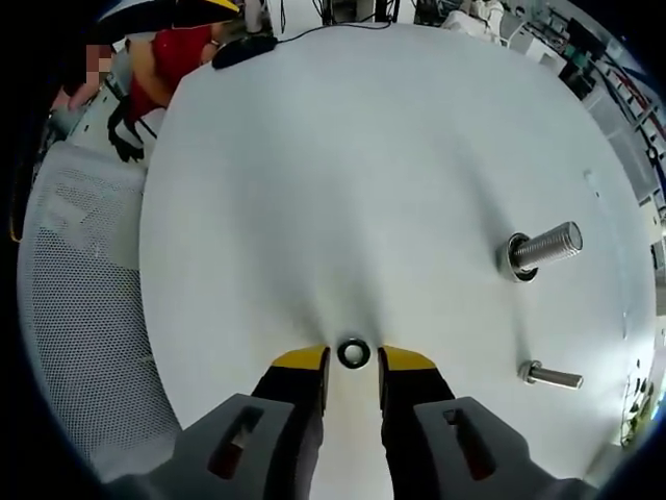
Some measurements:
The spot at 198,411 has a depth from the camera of 11.2 cm.
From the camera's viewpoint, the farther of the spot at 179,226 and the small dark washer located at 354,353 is the spot at 179,226.
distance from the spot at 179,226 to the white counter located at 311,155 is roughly 12.6 cm
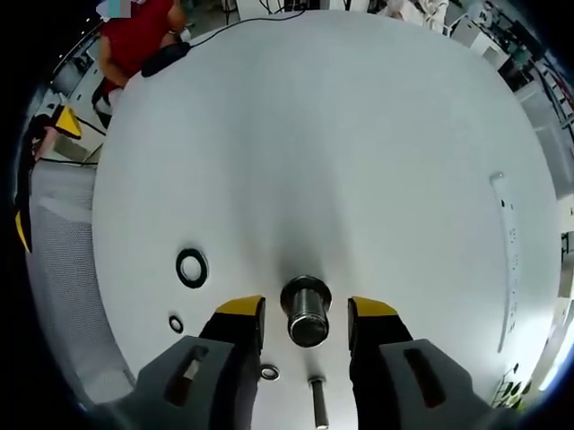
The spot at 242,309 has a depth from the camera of 8.5 cm.
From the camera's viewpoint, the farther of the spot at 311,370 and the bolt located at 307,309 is the spot at 311,370.
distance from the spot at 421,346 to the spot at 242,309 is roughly 8.6 cm
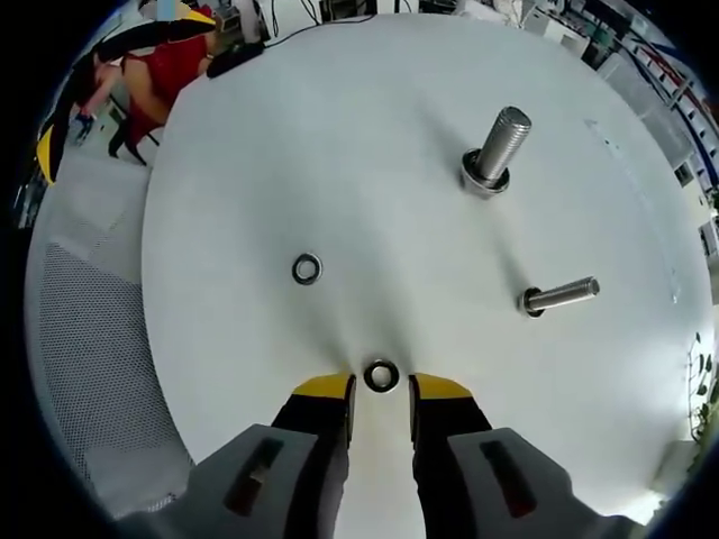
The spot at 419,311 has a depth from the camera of 13.4 cm.
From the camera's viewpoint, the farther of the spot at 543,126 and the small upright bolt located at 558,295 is the spot at 543,126.
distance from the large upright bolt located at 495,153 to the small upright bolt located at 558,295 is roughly 8.6 cm
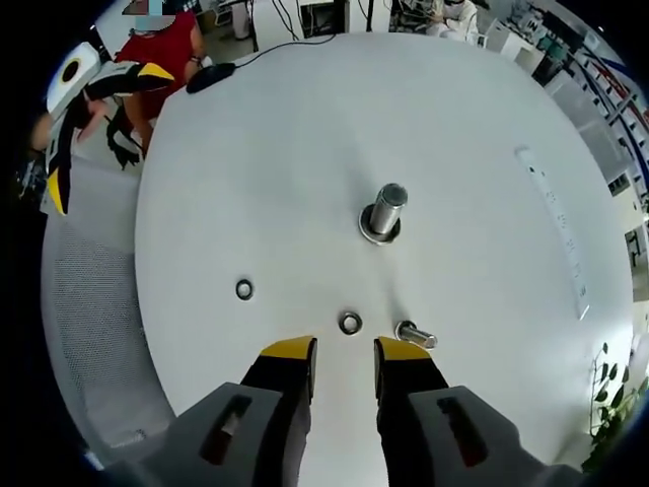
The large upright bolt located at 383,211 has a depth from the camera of 13.9 cm.
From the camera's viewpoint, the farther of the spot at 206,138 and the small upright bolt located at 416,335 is the spot at 206,138.
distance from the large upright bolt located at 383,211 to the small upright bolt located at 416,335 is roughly 8.6 cm
